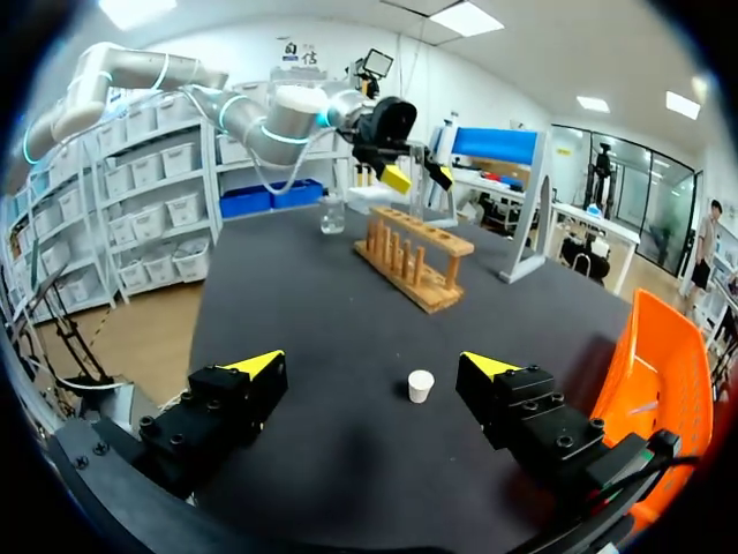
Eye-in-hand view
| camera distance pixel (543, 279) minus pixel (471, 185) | -1.72 m |
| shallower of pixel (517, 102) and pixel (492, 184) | Pixel (492, 184) |
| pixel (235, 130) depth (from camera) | 0.41 m |
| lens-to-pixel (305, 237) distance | 0.56 m |
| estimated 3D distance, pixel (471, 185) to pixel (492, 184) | 0.23 m |
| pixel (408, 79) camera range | 2.26 m |
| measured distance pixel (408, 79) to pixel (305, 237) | 2.87 m |
